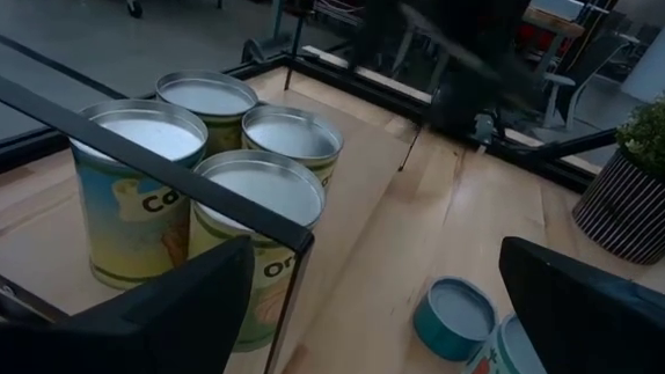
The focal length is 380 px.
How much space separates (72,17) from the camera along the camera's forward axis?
10.057ft

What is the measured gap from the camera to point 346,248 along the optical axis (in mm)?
322

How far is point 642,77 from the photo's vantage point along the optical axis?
14.040 ft

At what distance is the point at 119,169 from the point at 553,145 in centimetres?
69.7

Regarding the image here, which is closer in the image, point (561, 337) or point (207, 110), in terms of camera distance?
point (561, 337)

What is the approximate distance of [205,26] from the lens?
12.280ft

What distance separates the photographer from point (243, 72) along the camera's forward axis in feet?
2.146

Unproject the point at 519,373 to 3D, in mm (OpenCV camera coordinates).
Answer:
(113, 113, 219)

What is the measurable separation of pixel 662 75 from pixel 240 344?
18.923ft

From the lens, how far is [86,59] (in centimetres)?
258.6

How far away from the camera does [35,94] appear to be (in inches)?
5.56

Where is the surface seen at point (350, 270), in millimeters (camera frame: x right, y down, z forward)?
(18, 81, 366)

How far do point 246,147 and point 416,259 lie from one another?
24.3 cm

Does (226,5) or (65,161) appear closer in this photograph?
(65,161)

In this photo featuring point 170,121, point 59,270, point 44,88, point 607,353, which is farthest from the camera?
point 44,88

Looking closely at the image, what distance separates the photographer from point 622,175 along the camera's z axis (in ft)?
1.620

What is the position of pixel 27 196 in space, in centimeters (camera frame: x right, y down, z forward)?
(-26.8, 0.8, 33.9)

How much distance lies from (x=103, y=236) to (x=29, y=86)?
8.399ft

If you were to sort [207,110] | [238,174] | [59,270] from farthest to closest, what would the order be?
[59,270], [207,110], [238,174]

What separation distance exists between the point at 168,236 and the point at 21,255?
0.151 m

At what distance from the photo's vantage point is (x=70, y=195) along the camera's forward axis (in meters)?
0.353

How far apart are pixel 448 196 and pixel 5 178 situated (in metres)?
0.493

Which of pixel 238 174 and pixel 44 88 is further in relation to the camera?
pixel 44 88
